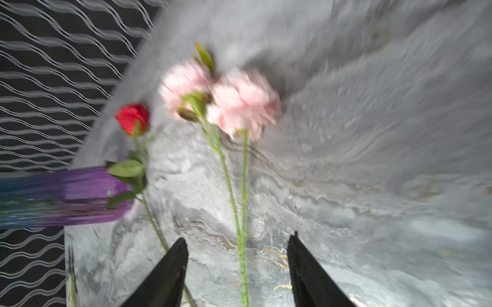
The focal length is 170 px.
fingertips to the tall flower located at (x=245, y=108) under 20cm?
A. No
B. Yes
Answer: B. Yes
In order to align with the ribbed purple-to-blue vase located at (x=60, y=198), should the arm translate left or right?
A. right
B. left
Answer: B. left
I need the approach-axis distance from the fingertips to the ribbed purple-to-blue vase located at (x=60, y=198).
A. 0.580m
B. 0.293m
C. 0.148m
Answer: C. 0.148m
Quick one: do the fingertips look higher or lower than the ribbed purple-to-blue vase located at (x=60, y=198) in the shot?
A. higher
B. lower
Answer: B. lower
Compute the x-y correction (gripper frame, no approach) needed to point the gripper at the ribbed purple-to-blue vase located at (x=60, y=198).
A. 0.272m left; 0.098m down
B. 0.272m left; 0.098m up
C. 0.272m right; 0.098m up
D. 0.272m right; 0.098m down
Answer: A. 0.272m left; 0.098m down
